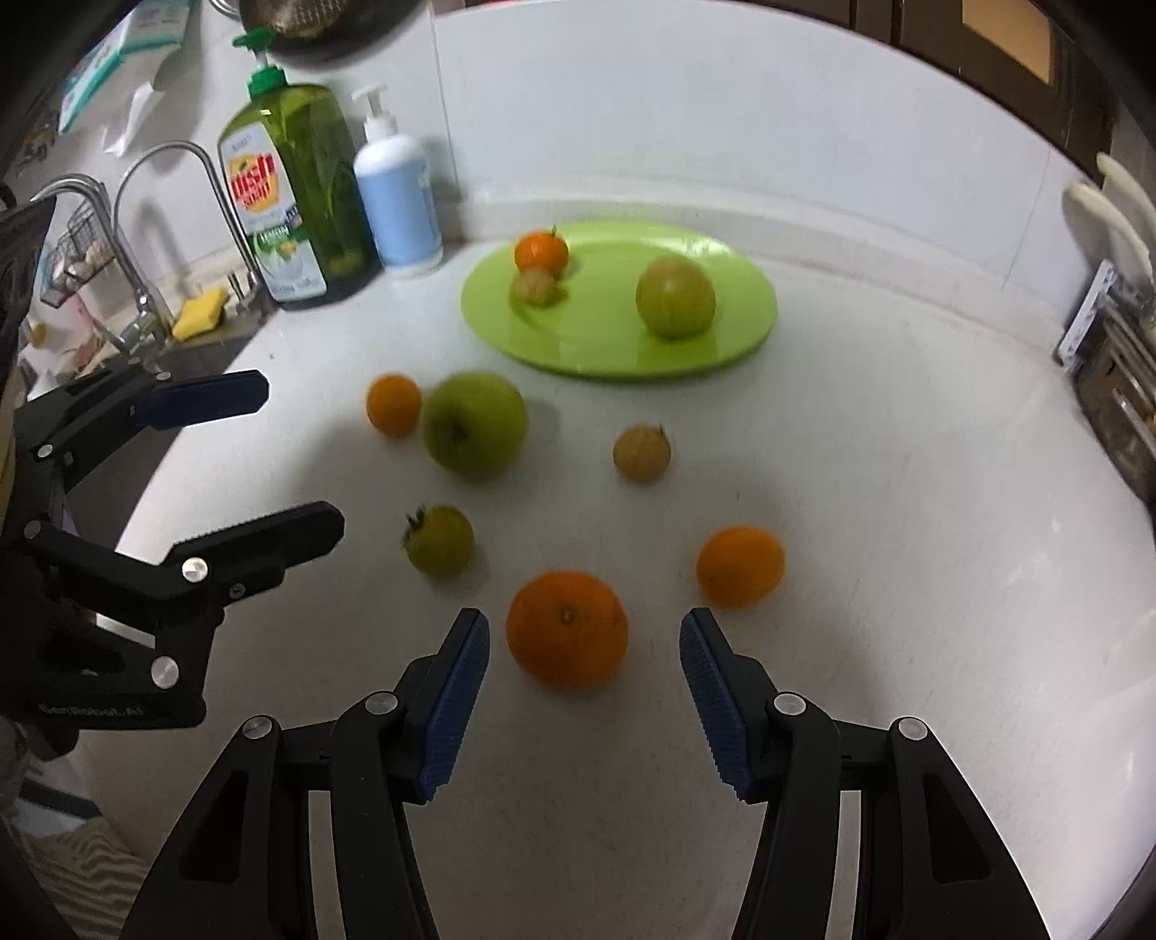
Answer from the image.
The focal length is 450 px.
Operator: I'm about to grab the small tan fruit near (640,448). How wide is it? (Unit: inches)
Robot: Roughly 1.0 in.
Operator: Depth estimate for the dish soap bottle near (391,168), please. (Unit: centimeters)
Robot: Roughly 25.4 cm.
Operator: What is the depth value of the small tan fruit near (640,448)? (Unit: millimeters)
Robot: Roughly 194 mm.
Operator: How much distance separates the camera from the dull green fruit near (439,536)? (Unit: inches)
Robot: Roughly 6.7 in.
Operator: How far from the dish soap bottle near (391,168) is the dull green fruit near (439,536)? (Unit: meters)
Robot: Roughly 0.302 m.
